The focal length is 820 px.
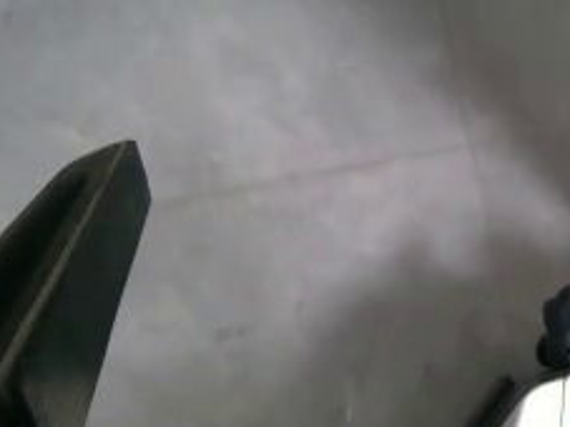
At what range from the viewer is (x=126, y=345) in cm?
74.6

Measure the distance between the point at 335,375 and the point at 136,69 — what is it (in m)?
0.339

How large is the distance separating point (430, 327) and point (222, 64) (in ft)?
1.034

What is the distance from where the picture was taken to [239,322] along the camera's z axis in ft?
2.449

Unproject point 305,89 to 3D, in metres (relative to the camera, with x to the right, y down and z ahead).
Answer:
(0.020, -0.119, 0.786)

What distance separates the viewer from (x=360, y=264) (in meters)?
0.749

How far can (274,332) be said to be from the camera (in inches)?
29.26

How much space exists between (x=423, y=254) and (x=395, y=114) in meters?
0.138

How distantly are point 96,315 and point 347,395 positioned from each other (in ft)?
2.062

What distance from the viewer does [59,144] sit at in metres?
0.782

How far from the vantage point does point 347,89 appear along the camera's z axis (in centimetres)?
78.5

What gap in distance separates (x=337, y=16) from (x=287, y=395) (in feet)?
1.181

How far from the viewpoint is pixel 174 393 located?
2.423ft

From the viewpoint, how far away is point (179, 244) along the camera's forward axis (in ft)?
2.501

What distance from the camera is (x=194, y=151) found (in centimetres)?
77.9

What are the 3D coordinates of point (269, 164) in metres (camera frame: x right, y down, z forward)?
(-0.013, -0.046, 0.774)

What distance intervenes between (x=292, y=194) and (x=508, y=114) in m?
0.221

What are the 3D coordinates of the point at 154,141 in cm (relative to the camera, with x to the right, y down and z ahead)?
(-11.9, -6.7, 77.8)
